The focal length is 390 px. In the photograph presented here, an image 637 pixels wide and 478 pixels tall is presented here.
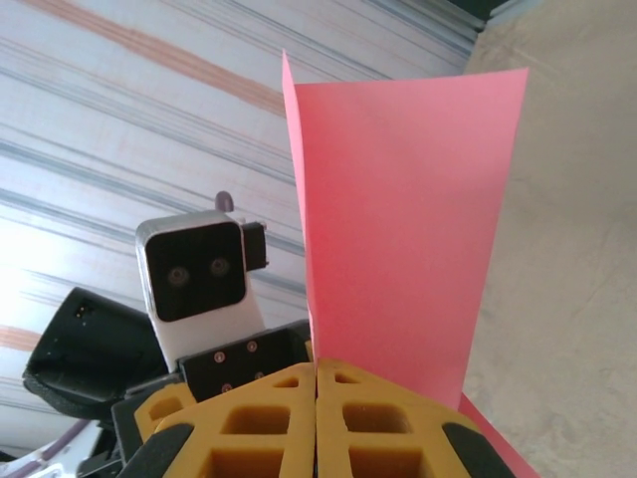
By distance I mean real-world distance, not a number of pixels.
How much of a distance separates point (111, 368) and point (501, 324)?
0.36 meters

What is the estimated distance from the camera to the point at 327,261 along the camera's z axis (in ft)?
0.32

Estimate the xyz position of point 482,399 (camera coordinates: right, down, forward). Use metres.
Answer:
(0.169, 0.166, 0.395)

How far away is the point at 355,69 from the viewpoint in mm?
662

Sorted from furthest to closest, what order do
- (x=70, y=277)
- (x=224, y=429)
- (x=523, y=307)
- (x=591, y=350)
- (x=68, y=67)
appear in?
(x=70, y=277), (x=68, y=67), (x=523, y=307), (x=591, y=350), (x=224, y=429)

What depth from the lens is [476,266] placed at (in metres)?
0.10

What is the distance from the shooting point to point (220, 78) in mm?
627

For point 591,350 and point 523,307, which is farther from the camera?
point 523,307

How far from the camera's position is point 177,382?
0.498 ft

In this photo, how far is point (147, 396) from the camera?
143mm

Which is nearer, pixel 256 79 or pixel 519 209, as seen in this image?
pixel 519 209

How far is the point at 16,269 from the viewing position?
631mm

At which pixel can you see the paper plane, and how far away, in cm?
(398, 218), 9.6 cm

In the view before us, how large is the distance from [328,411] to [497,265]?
0.42 m

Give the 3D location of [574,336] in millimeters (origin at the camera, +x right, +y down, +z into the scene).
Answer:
(217, 83, 326)

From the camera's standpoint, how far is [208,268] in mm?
177

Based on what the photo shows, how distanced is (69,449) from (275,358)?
0.773 feet

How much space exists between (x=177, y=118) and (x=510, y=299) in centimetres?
54.3
